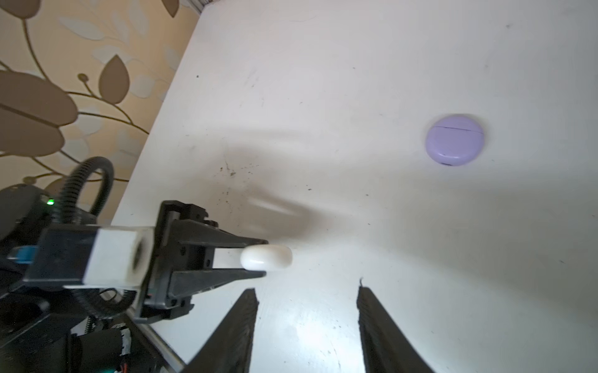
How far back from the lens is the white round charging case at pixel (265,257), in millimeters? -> 187
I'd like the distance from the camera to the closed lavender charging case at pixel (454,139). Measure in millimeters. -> 206
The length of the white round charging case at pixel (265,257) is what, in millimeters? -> 48
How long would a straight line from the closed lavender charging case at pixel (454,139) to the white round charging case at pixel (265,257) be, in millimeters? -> 209
